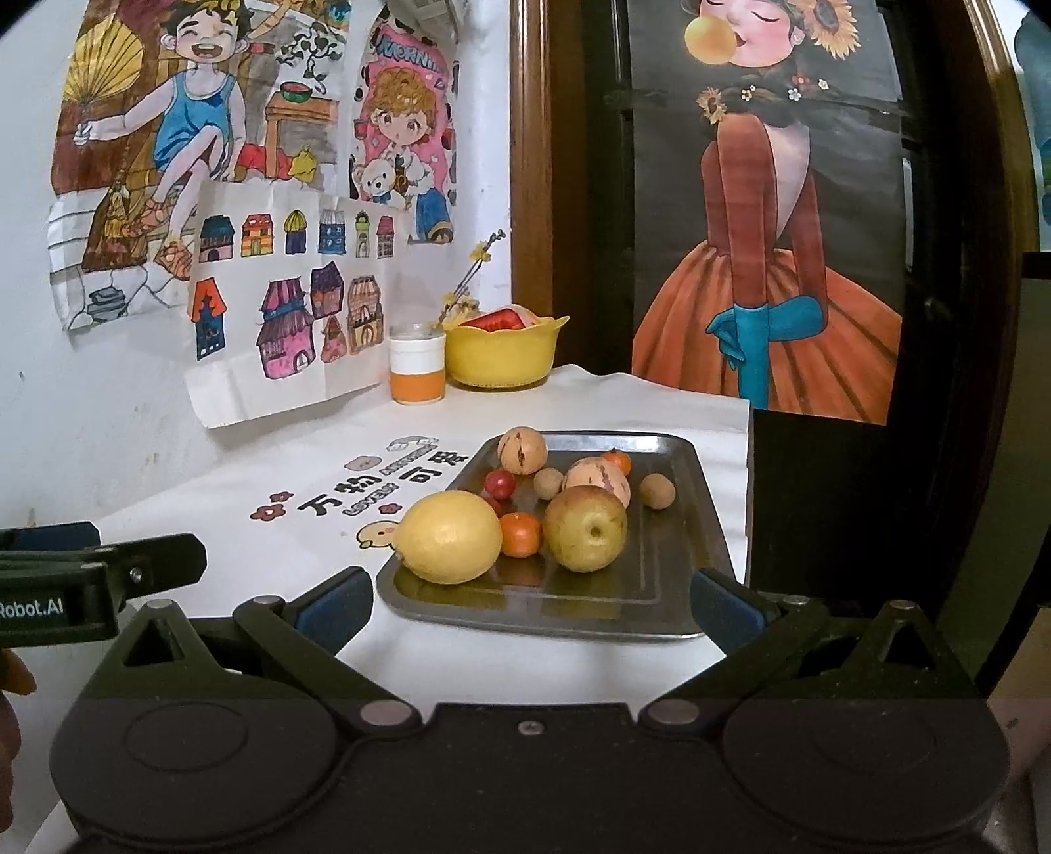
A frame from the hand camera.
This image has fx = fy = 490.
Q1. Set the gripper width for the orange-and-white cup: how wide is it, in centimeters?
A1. 7.6 centimeters

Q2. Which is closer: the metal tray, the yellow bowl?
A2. the metal tray

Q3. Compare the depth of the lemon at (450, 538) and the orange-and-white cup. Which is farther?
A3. the orange-and-white cup

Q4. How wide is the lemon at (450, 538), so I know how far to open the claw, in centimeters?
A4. 5.8 centimeters

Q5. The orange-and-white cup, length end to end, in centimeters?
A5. 11.4 centimeters

